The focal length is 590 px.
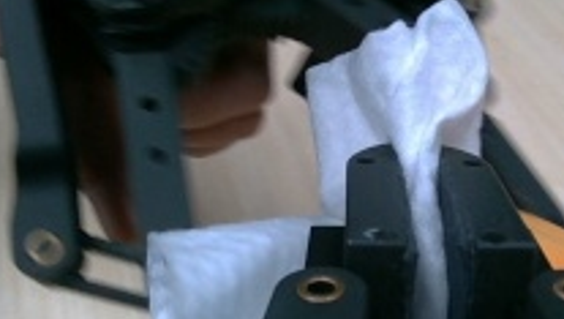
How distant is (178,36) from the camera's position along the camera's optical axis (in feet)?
0.423

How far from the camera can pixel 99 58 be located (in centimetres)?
13.5

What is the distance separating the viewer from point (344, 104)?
0.403 ft

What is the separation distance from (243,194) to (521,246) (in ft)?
0.698

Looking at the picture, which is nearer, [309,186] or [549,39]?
[309,186]

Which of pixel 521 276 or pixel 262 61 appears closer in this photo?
pixel 521 276

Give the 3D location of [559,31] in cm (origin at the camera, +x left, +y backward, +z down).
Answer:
(-17.4, -35.1, -8.0)

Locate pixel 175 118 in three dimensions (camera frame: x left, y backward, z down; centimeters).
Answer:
(2.0, -11.7, -0.8)

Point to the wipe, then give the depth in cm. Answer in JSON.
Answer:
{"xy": [418, 80], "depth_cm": 11.4}

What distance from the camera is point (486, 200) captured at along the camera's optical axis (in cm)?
8.1

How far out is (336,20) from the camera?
5.09 inches

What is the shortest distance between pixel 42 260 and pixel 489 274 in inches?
2.95

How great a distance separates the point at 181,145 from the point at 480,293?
0.065 metres

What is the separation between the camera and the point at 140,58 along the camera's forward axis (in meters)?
0.121

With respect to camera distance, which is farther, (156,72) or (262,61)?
(262,61)

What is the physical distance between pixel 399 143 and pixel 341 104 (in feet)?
0.066

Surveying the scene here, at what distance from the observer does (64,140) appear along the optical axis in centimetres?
11.3

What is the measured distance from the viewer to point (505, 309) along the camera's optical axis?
0.070m
